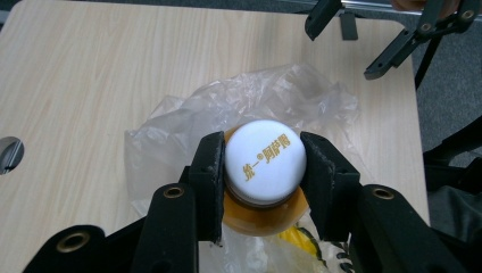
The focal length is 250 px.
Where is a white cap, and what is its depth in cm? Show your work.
Position in the image: (265, 163)
Endpoints: (265, 121), (265, 205)
Apparent size = 205 - 121 = 84 px
Physical size ≈ 3.2 cm
Depth = focal length × physical size / apparent size = 250 × 3.2 / 84 = 9.5 cm
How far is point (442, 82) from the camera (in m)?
1.01
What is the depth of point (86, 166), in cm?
30.5
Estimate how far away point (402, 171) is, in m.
0.29
